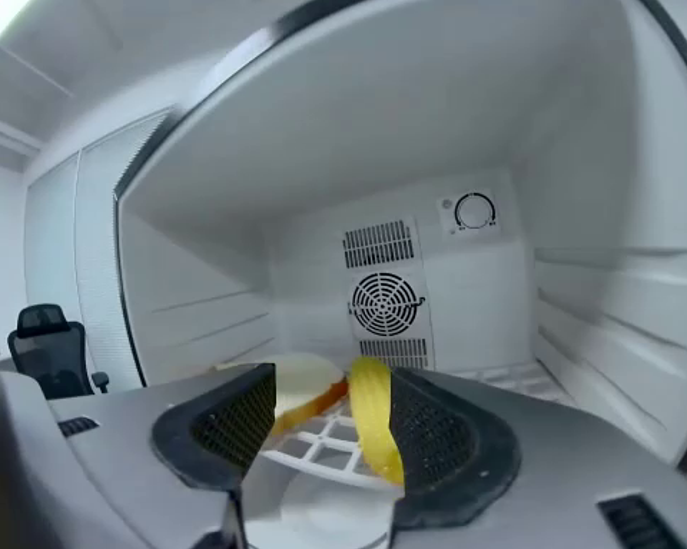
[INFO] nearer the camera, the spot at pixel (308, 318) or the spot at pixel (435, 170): spot at pixel (435, 170)
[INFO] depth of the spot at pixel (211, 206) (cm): 19
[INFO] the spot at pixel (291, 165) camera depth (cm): 15
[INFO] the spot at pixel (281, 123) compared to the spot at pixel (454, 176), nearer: spot at pixel (281, 123)
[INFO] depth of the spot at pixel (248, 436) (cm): 7
